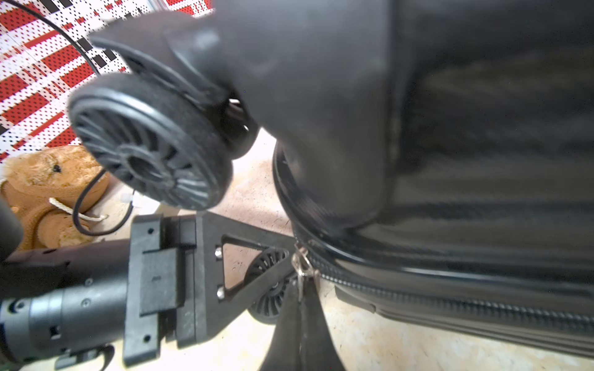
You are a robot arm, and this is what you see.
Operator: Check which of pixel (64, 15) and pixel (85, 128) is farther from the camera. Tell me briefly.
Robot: I'd go with pixel (64, 15).
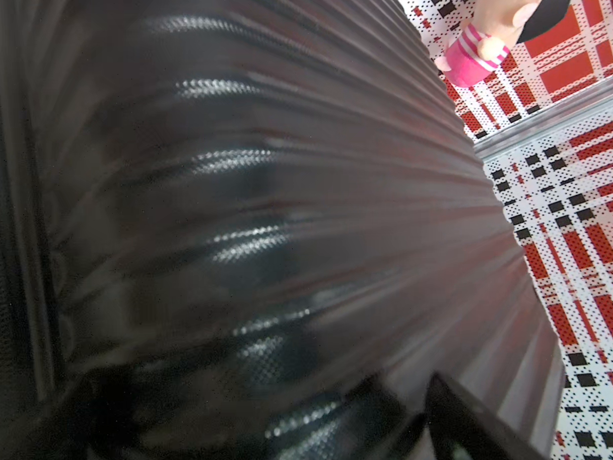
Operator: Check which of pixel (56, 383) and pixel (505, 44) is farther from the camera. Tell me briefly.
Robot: I'd go with pixel (505, 44).
